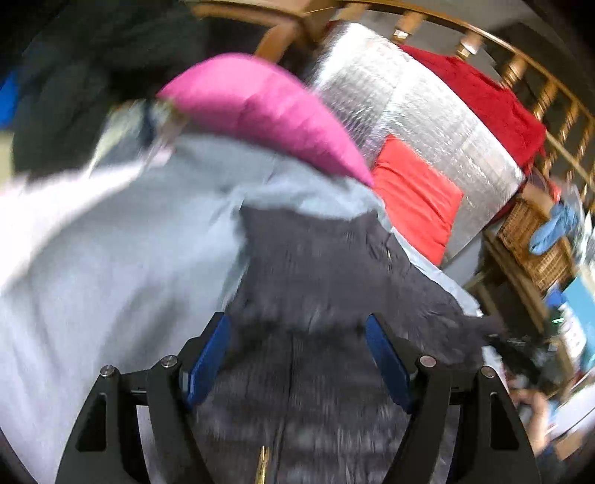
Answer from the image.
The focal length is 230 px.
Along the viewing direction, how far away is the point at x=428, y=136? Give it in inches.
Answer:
27.0 inches.
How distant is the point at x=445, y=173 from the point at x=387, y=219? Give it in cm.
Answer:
46.3 centimeters.
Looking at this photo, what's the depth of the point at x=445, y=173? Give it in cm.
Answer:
74.4 centimeters.
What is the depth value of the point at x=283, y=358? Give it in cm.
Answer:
19.1 centimeters.
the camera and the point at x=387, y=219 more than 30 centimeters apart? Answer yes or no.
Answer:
Yes.
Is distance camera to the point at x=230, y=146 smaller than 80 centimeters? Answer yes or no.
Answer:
Yes.
